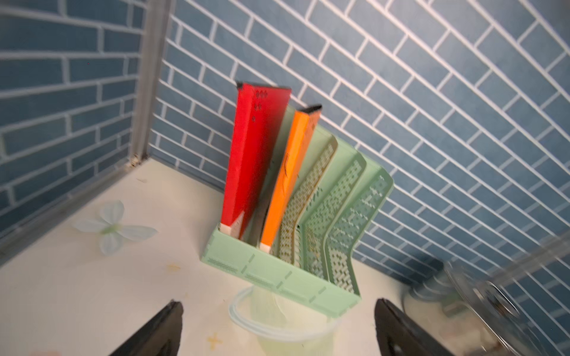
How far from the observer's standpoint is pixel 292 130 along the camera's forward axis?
27.0 centimetres

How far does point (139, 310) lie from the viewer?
11.60 inches

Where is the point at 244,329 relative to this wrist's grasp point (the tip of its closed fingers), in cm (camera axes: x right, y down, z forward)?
(-5.9, 17.5, 25.1)

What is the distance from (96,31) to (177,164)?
1.010 feet

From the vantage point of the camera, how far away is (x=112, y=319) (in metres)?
0.273

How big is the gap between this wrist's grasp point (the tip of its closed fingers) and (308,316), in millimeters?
391

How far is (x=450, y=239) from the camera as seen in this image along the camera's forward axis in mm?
630

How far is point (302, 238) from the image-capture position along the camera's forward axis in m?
0.594

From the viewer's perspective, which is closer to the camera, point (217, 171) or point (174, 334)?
point (174, 334)

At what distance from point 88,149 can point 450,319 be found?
90.2 cm

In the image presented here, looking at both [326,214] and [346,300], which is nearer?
[346,300]

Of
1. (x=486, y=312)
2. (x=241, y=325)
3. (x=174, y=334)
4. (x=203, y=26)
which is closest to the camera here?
(x=174, y=334)

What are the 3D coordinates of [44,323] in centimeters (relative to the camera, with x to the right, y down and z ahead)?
(-28.5, 15.0, 24.1)

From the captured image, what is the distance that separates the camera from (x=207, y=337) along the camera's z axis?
0.311m

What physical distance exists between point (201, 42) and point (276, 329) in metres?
0.565

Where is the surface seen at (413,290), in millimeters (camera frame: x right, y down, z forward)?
(439, 304, 647)

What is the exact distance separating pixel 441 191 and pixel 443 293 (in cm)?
26.0

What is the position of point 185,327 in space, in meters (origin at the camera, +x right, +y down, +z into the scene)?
(-0.143, 0.196, 0.308)

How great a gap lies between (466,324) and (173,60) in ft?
2.884

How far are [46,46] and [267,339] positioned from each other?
512mm

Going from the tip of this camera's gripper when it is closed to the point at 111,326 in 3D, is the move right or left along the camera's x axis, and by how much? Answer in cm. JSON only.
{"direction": "left", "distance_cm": 22.6}

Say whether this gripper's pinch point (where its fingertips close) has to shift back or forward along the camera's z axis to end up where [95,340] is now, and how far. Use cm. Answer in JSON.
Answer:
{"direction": "forward", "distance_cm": 15.6}

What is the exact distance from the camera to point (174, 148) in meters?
0.547

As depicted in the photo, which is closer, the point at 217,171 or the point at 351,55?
the point at 351,55

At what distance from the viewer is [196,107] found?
0.491 meters

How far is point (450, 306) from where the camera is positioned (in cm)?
51.4

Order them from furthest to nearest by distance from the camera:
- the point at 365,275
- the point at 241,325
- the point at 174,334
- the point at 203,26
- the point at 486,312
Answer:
the point at 365,275
the point at 486,312
the point at 203,26
the point at 241,325
the point at 174,334
